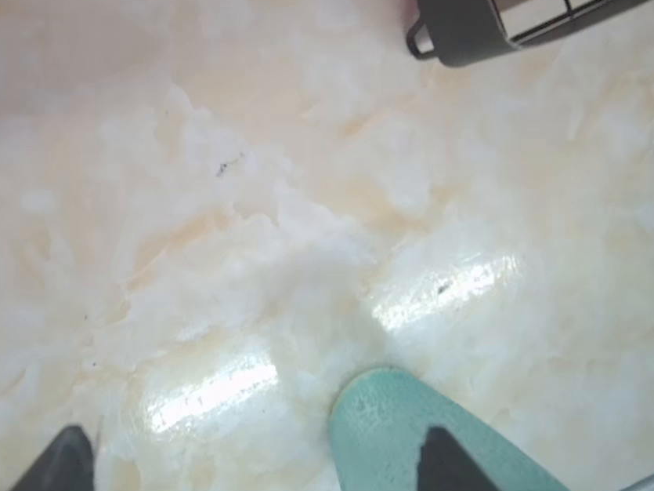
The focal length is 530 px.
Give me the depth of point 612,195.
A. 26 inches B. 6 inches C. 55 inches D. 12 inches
D
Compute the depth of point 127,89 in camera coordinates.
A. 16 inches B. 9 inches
B
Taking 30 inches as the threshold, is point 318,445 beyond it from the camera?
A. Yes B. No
B
